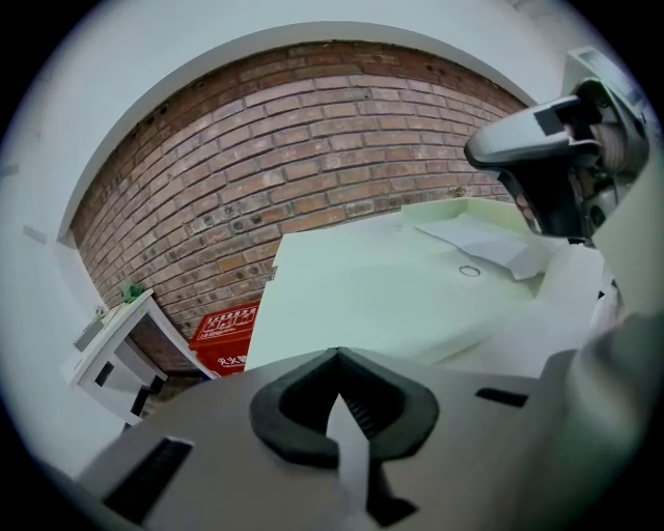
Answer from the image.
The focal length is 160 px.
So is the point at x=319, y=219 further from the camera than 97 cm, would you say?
nope
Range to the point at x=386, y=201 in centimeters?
Roughly 55 cm.
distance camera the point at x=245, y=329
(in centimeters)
The camera is 49 cm from the point at x=245, y=329.
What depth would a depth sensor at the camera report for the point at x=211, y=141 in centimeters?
I'd say 36 cm.
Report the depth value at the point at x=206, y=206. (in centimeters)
Maybe 45 cm.
